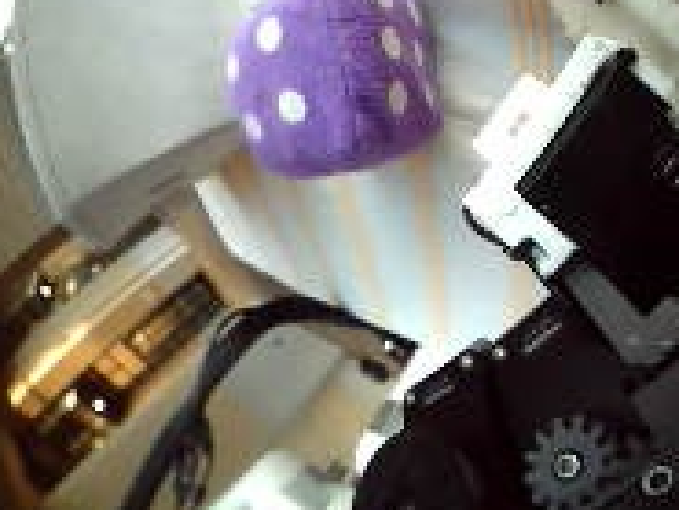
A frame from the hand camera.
Please tell me whether the point at (155, 221) or the point at (302, 122) is farther from the camera.
a: the point at (155, 221) b: the point at (302, 122)
a
Need the farther of the point at (166, 273) and the point at (376, 174) from the camera.
a: the point at (376, 174) b: the point at (166, 273)
b
The point at (291, 376): how much farther than the point at (144, 111)?
a: 595.3 centimetres b: 1059.4 centimetres c: 334.5 centimetres
c
how far away is the point at (354, 53) from the camera in this shot
a: 3.4 centimetres b: 6.2 centimetres c: 20.7 centimetres d: 11.3 centimetres
b
Roughly how far is the point at (155, 221) from the point at (302, 122) in the actual scene?
a: 170.3 centimetres b: 347.8 centimetres c: 1450.7 centimetres d: 710.3 centimetres
d
Can you estimate how far the point at (291, 376) is from the point at (144, 111)?
a: 567.2 centimetres b: 373.3 centimetres
b
